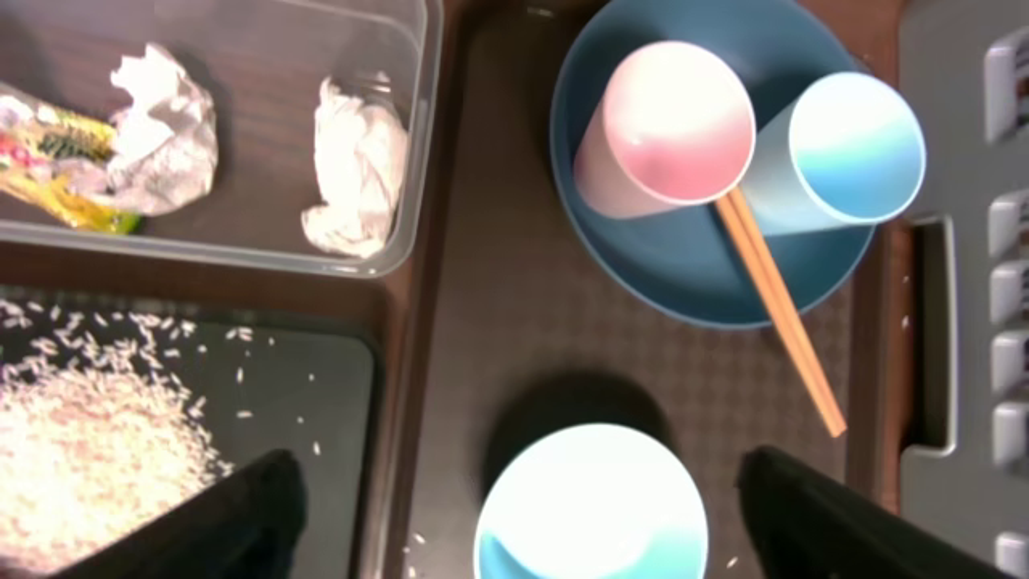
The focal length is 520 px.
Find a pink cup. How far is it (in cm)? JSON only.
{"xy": [666, 150], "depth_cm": 29.3}
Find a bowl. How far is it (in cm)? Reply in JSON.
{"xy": [595, 505], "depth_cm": 30.2}
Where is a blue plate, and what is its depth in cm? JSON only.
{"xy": [666, 251], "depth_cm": 32.5}
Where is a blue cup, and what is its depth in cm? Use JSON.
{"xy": [833, 176], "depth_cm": 29.9}
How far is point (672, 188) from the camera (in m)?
0.28
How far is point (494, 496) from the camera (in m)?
0.26
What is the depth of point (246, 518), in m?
0.08
